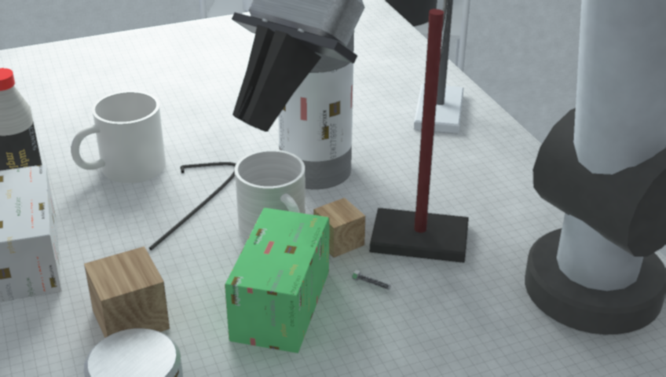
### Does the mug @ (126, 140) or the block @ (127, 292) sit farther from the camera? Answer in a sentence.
The mug is deeper.

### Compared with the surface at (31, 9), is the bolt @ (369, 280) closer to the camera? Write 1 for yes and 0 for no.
1

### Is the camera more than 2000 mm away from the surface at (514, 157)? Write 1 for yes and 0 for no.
0

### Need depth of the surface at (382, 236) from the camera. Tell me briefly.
About 1014 mm from the camera.

